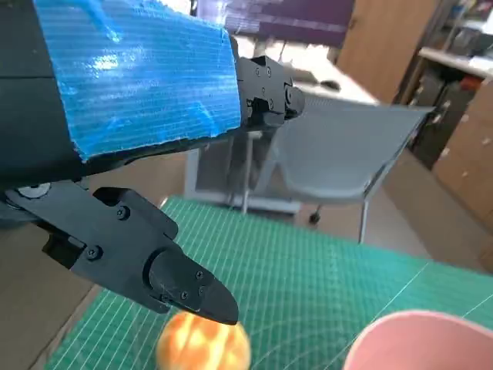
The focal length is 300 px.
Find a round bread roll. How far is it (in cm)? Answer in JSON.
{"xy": [194, 342], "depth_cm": 24.1}
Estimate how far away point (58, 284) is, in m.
1.093
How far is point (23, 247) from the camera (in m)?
1.194
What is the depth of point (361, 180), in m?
0.992
